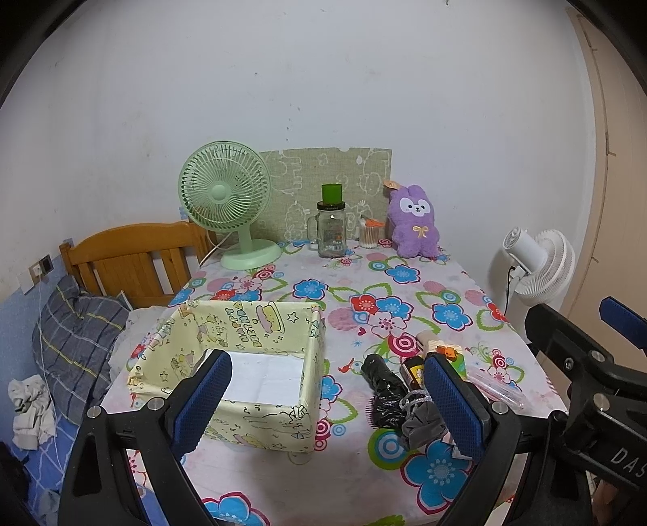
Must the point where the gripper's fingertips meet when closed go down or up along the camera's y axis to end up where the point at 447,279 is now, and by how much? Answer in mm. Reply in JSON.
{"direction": "up", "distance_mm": 42}

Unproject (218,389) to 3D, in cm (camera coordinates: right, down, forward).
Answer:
(-4.7, 4.7, 9.4)

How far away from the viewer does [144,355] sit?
0.220m

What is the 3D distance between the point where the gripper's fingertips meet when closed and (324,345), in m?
0.257

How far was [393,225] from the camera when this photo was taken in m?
0.675

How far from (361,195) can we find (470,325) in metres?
0.494

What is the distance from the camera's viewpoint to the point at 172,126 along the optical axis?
1.860 ft

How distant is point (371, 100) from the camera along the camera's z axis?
0.566m

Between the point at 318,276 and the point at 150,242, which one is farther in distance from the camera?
the point at 150,242

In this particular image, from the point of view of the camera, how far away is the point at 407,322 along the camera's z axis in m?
0.416

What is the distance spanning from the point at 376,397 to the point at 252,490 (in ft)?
0.584

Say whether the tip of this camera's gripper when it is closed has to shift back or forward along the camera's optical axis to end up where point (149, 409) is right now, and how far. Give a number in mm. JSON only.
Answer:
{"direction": "back", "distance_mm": 70}

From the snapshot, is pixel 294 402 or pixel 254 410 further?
pixel 294 402

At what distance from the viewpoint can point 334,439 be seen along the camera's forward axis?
0.793 ft

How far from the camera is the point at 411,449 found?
20.8 cm

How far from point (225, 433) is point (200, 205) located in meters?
0.468

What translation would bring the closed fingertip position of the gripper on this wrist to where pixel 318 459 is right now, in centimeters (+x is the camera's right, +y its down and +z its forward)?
(-0.8, 15.6, 9.0)

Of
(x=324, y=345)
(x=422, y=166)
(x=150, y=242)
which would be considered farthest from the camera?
(x=150, y=242)

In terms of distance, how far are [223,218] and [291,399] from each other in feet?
1.363

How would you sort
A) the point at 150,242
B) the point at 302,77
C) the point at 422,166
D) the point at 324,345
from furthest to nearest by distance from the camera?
the point at 150,242
the point at 422,166
the point at 302,77
the point at 324,345

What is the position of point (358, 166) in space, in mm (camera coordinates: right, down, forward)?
(96, -340, 671)

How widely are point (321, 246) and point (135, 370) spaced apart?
0.521 meters

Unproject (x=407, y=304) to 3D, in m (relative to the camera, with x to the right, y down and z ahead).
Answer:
(0.157, 0.041, 0.465)

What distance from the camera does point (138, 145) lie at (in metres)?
0.577

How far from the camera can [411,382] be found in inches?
11.39

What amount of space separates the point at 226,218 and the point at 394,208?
17.47 inches

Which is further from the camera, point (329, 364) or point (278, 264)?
point (278, 264)
